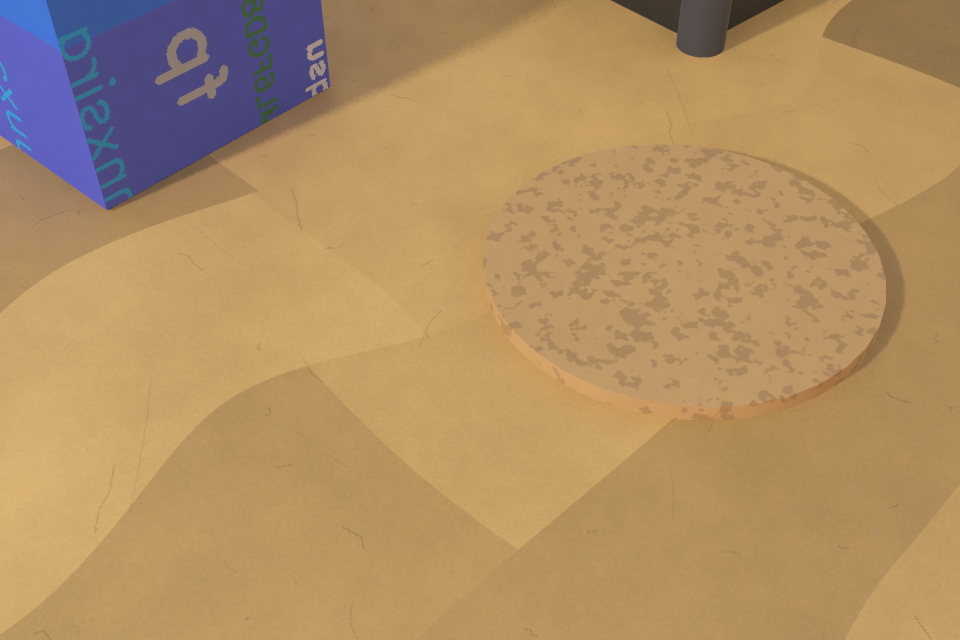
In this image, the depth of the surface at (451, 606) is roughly 0.200 meters.
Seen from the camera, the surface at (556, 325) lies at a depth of 0.244 meters.
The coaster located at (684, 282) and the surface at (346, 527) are 0.094 meters apart.
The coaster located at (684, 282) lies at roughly 0.254 meters from the camera.
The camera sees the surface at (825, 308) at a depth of 0.248 meters.
